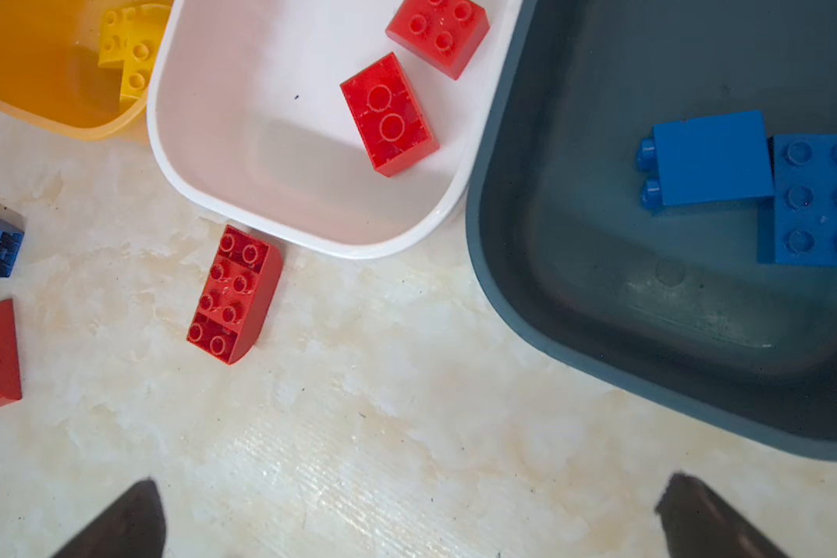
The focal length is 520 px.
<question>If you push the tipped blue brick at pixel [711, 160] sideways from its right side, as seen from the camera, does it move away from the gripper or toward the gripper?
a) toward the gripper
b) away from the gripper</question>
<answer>a</answer>
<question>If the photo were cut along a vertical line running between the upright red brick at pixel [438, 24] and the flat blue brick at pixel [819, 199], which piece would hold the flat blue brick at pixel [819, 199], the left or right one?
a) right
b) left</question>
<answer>a</answer>
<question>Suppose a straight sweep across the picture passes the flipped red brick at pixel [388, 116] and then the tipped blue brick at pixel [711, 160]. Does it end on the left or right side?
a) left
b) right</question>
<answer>b</answer>
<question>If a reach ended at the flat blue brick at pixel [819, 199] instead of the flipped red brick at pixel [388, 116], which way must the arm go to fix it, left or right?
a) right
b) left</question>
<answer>b</answer>
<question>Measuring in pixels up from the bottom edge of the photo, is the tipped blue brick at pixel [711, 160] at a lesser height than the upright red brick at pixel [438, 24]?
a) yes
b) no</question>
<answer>a</answer>
